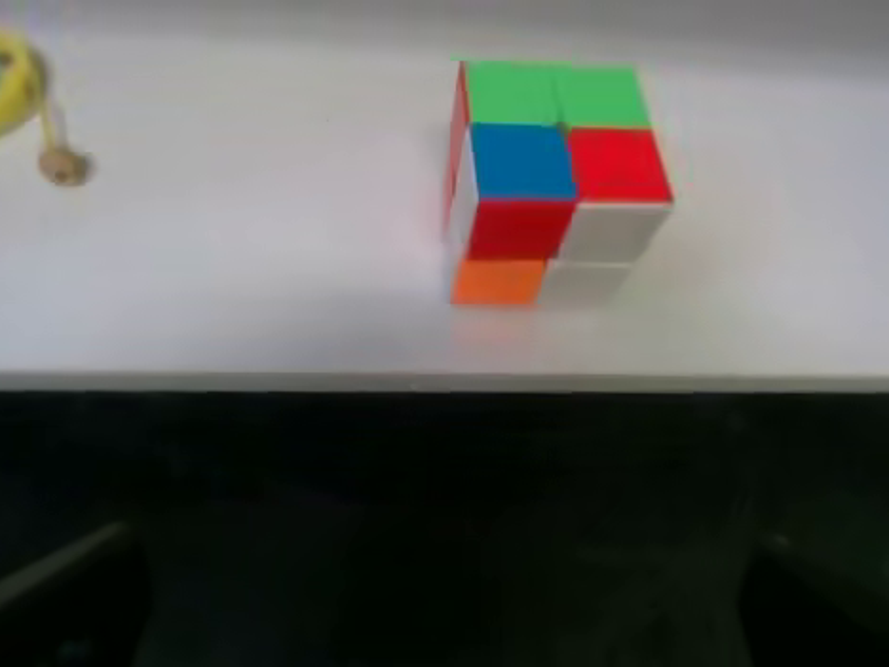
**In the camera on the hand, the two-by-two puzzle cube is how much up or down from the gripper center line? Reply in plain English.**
36mm up in the wrist view.

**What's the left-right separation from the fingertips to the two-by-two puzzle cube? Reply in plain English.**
Looks like 26mm to the right.

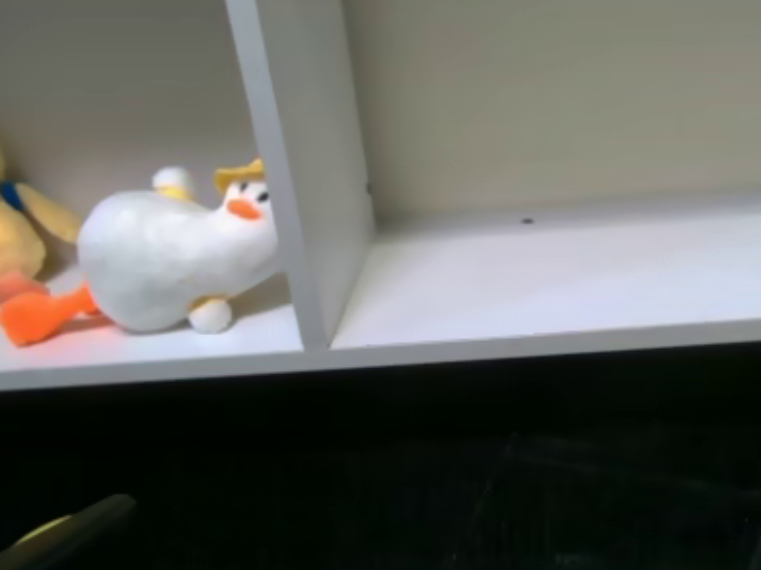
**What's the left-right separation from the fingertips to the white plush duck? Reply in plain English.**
Looks like 145mm to the left.

